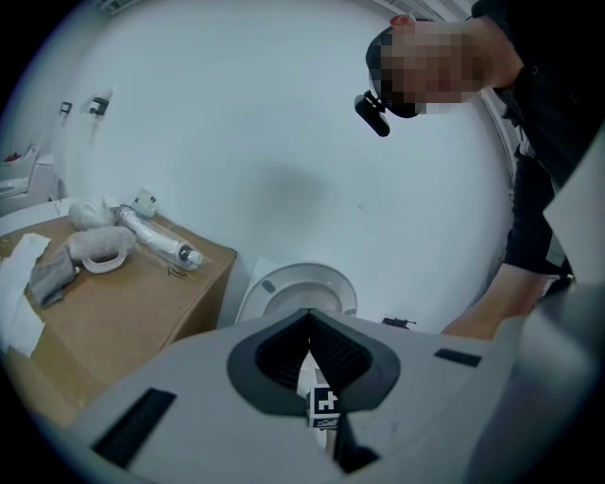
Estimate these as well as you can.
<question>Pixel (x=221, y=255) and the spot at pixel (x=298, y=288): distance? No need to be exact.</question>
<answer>approx. 31 cm</answer>
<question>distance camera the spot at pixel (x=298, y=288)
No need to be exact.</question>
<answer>approx. 37 cm</answer>
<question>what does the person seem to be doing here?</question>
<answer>they seem to be leaning over and working with a hand-held gripper near a white, rounded fixture that looks like a toilet.</answer>
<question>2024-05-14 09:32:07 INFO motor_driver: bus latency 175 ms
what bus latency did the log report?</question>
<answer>the log reported a bus latency of 175 ms.</answer>
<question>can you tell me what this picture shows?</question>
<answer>it's a fisheye view past a grey gripper of a white room, with a person in dark clothes leaning in, a cardboard box with some wrapped items on it, and a white oval fixture by the wall.</answer>
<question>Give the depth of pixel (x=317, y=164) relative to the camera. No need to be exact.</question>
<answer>approx. 51 cm</answer>
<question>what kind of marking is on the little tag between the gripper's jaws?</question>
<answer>a black and white blocky pattern</answer>
